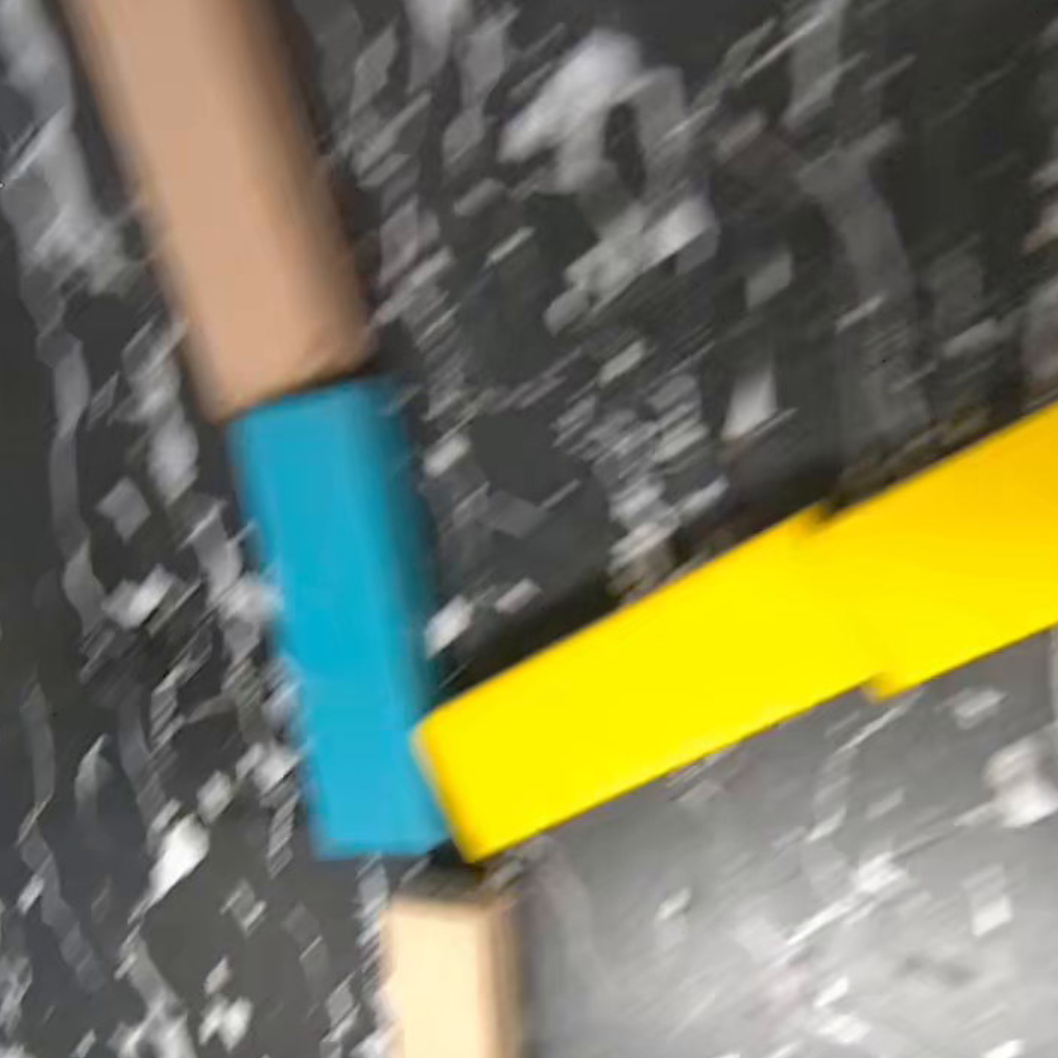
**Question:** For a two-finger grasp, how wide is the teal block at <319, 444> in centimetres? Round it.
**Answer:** 3 cm.

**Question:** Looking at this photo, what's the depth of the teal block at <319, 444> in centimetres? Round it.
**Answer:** 20 cm.

